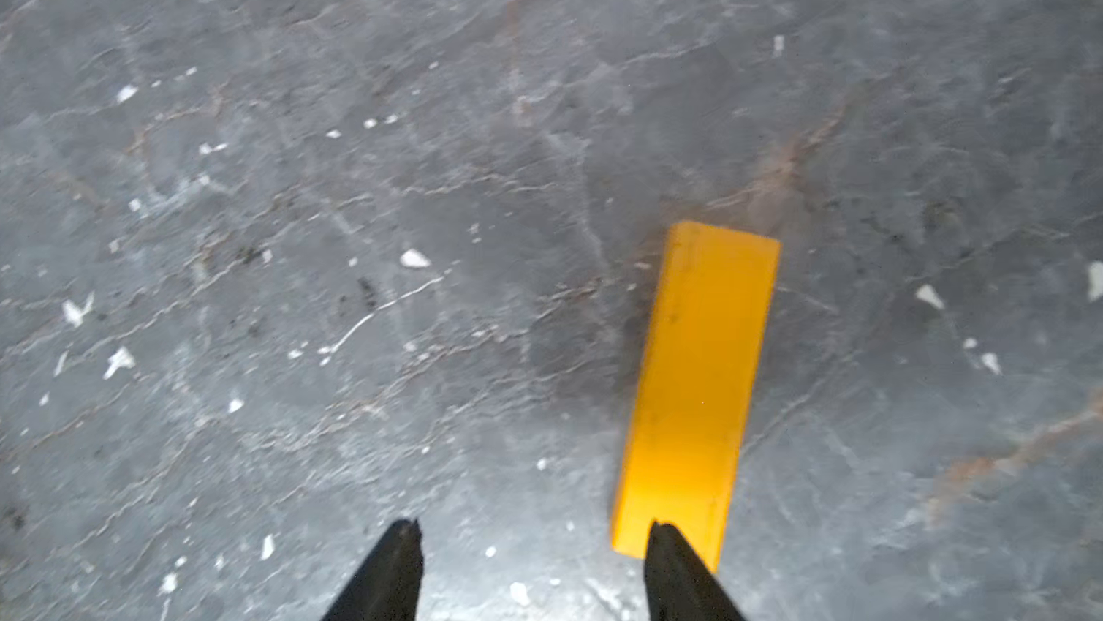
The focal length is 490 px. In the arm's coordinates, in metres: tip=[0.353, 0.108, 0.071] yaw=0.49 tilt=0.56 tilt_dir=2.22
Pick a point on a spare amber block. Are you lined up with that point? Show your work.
Spare amber block: pixel (695, 388)
Going straight down, the gripper lands at: (561, 452)
Offset right in the picture: about 0.039 m
Offset up in the picture: about 0.022 m
Picture right, in the arm's axes = (cos(yaw), sin(yaw)) = (cos(0.49), sin(0.49)) = (0.882, 0.471)
Picture up, in the arm's axes = (-sin(yaw), cos(yaw)) = (-0.471, 0.882)
Move = offset right * picture right + offset up * picture up = 0.039 * (0.882, 0.471) + 0.022 * (-0.471, 0.882) = (0.024, 0.038) m
Goal = tip + move = (0.353, 0.108) + (0.024, 0.038) = (0.377, 0.146) m
Length of the move = sqrt(0.024^2 + 0.038^2) = 0.045 m
Lined up (within 0.02 m)? 0.045 >= 0.02, so no
